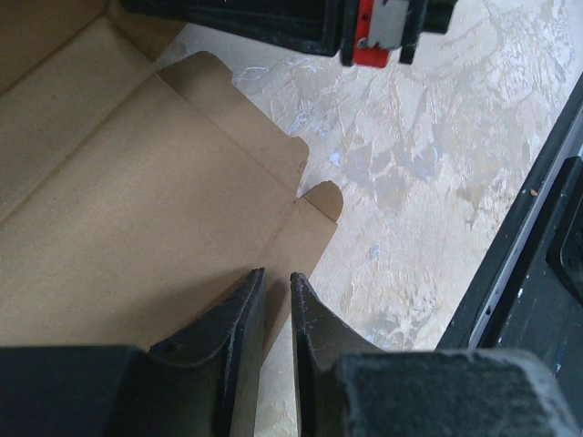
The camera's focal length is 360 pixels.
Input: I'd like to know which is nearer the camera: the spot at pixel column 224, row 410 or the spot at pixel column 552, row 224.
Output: The spot at pixel column 224, row 410.
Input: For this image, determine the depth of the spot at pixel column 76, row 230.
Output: 4.8 in.
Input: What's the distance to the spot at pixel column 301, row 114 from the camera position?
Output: 7.0 in.
